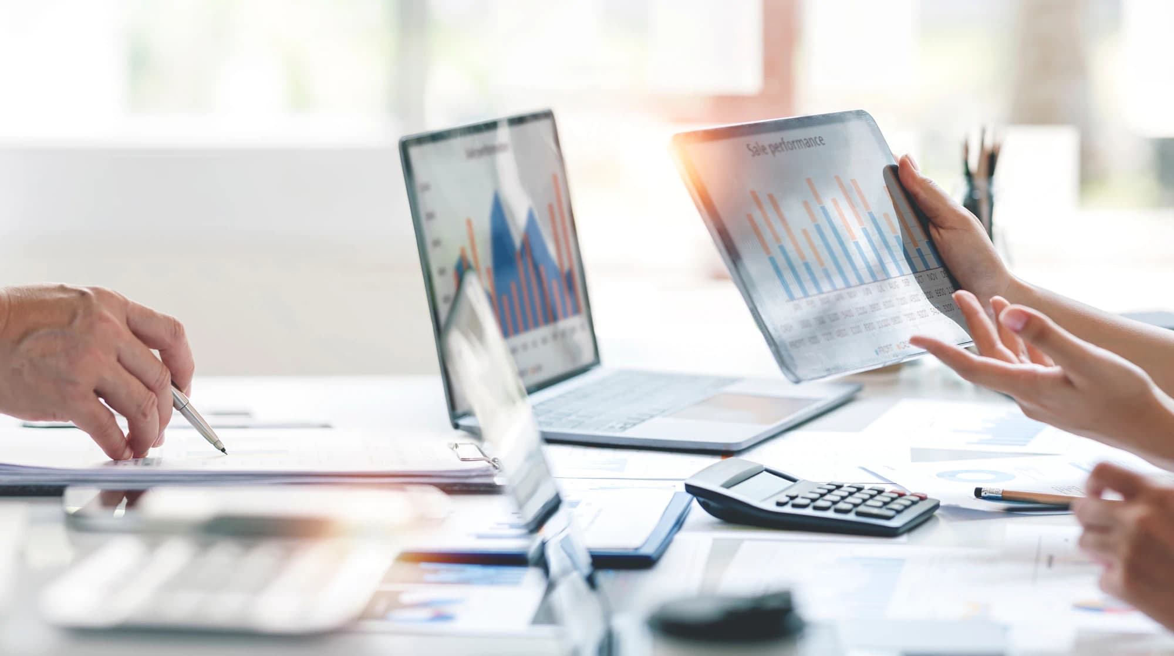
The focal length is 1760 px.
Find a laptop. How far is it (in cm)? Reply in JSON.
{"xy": [550, 305], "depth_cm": 132.1}
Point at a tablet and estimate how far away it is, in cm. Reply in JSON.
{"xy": [820, 240], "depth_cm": 114.4}
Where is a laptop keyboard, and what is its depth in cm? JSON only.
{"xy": [626, 400], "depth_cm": 126.6}
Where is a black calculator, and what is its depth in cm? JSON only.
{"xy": [804, 500], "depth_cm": 98.4}
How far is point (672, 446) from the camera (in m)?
1.135
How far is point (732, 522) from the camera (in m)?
0.987
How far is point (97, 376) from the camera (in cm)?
103.5
